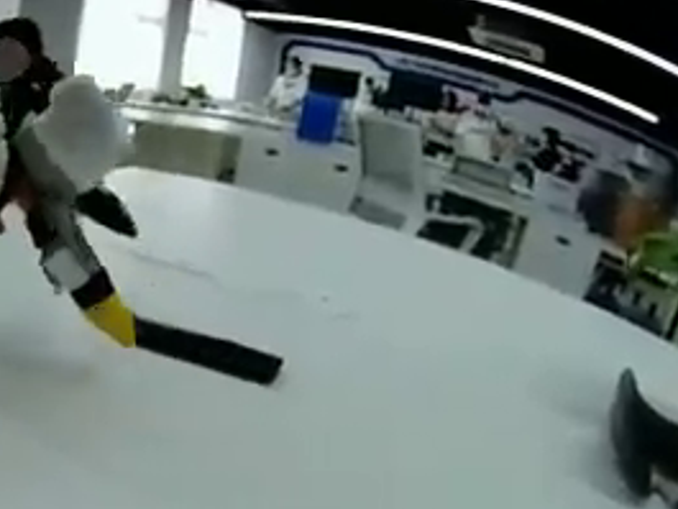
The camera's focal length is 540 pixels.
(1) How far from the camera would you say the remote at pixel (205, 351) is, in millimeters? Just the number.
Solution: 432
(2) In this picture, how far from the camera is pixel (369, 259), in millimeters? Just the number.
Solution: 865
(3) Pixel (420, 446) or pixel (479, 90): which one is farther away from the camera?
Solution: pixel (479, 90)
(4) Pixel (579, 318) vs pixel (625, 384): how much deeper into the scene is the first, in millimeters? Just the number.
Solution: 452
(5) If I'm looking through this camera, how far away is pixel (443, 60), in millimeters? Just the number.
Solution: 5374
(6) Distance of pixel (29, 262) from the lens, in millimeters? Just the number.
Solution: 569
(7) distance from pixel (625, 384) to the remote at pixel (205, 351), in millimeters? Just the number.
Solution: 381
